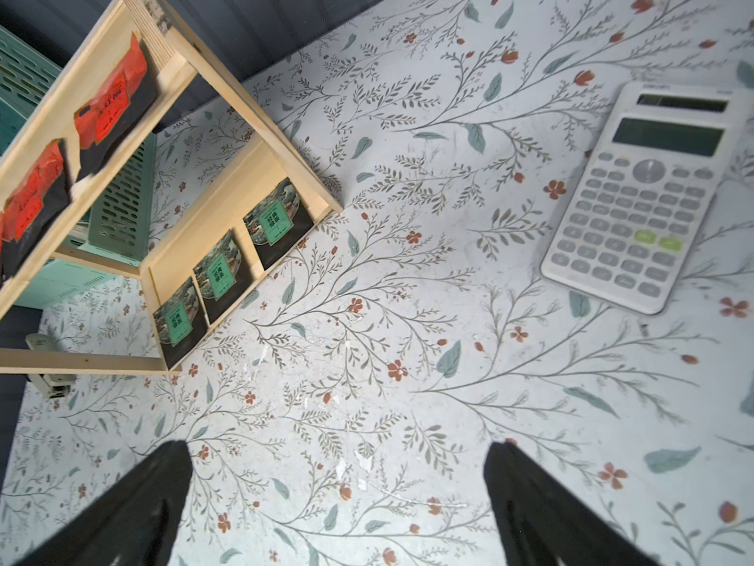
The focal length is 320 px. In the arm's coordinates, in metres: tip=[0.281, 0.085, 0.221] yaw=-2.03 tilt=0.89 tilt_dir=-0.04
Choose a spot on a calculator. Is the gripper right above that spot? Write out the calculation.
Calculator: at (642, 199)
Where the gripper would land: (450, 416)
Gap right in the image ≈ 0.159 m
Gap up in the image ≈ 0.150 m
Image right, in the arm's axes = (cos(yaw), sin(yaw)) = (cos(-2.03), sin(-2.03)) = (-0.443, -0.896)
Image up, in the arm's axes = (-sin(yaw), cos(yaw)) = (0.896, -0.443)
Move = gap right · image right + gap up · image up = 0.159 · (-0.443, -0.896) + 0.150 · (0.896, -0.443) = (0.064, -0.209) m
New position = tip + move = (0.281, 0.085) + (0.064, -0.209) = (0.345, -0.124) m
Distance to move = √(0.064² + (-0.209)²) = 0.219 m
Lined up (within 0.02 m)? 0.219 ≥ 0.02, so no
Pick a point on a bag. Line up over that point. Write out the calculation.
Bag: at (114, 111)
Where the gripper would land: (450, 416)
Gap right in the image ≈ -0.172 m
Gap up in the image ≈ 0.187 m
Image right, in the arm's axes = (cos(yaw), sin(yaw)) = (cos(-2.03), sin(-2.03)) = (-0.443, -0.896)
Image up, in the arm's axes = (-sin(yaw), cos(yaw)) = (0.896, -0.443)
Move = gap right · image right + gap up · image up = -0.172 · (-0.443, -0.896) + 0.187 · (0.896, -0.443) = (0.244, 0.071) m
New position = tip + move = (0.281, 0.085) + (0.244, 0.071) = (0.525, 0.156) m
Distance to move = √(0.244² + 0.071²) = 0.254 m
Lined up before moving (within 0.02 m)? 0.254 ≥ 0.02, so no
